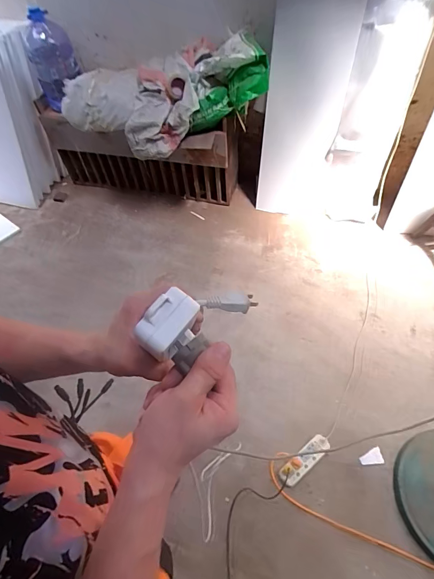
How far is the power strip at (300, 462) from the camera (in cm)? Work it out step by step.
Opposite edges: (283, 481), (326, 438)
Physical span ≈ 22.5 cm
Apparent span = √((326 - 283)² + (481 - 438)²) = 61 px
Focal length ≈ 340 px
Distance from the camera = focal length × physical span / apparent span = 340 × 22.5 / 61 = 125.4 cm
